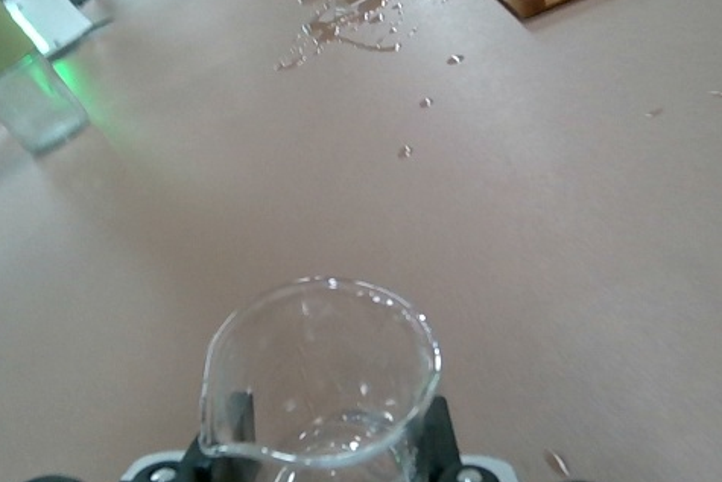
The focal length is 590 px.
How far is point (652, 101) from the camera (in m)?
0.265
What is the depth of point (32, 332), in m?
0.321
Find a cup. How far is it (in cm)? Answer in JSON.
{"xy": [321, 379], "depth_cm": 16.7}
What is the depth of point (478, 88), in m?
0.338
